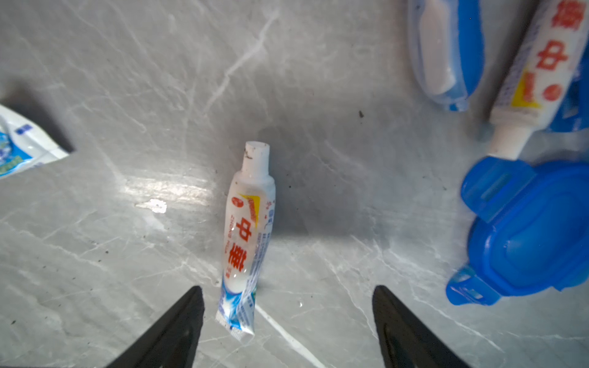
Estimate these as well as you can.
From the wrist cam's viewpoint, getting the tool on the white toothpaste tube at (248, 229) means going up.
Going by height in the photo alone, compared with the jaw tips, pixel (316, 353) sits lower.
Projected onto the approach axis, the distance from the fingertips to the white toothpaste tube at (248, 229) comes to 17 mm.
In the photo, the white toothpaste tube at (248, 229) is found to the left of the gripper.
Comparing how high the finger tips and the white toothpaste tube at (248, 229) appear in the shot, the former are lower.
